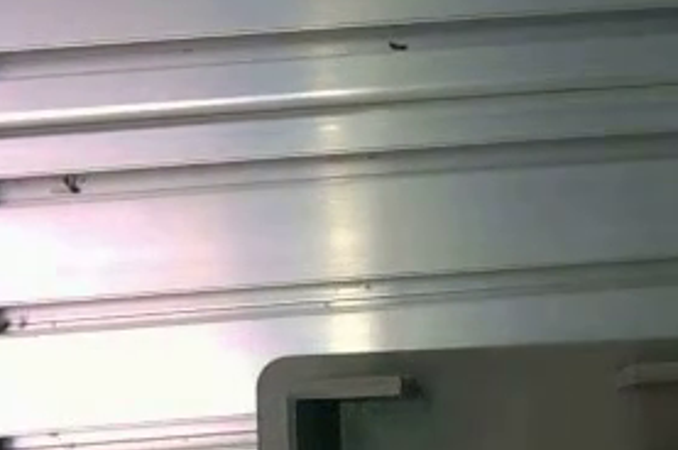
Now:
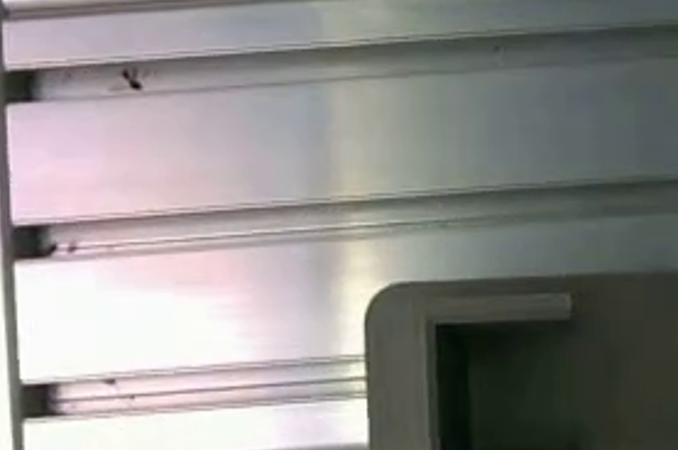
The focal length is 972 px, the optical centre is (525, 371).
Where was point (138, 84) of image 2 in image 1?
[77, 189]
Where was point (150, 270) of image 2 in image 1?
[86, 344]
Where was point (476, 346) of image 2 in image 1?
[346, 409]
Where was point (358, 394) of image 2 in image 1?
[255, 446]
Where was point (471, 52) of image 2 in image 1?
[349, 165]
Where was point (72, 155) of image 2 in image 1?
[23, 249]
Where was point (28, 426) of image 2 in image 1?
out of view
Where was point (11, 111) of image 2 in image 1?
out of view
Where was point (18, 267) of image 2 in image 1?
out of view
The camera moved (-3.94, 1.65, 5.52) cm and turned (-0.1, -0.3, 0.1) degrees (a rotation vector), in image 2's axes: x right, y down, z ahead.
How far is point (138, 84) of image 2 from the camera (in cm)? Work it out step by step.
Same point in image 1: (77, 189)
Lens distortion: small
Without the rotation = (77, 189) rotated by (0.1, 0.3, -0.1) degrees = (83, 188)
Disparity in y = 188 - 84 = 104 px
Pixels from centre = 188 - 371 = -183 px
Depth = (focal length * move down - pixels from centre * move ahead) / disparity = (972 * 1.65 - (-183) * 5.52) / 104 = (1603.8 - (-1010.16)) / 104 = 2613.96 / 104 = 25.1 cm
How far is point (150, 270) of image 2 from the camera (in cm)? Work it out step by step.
Same point in image 1: (86, 344)
Lens distortion: small
Without the rotation = (86, 344) rotated by (0.1, 0.3, -0.1) degrees = (92, 343)
Disparity in y = 343 - 270 = 73 px
Pixels from centre = 343 - 371 = -28 px
Depth = (focal length * move down - pixels from centre * move ahead) / disparity = (972 * 1.65 - (-28) * 5.52) / 73 = (1603.8 - (-154.56)) / 73 = 1758.36 / 73 = 24.1 cm
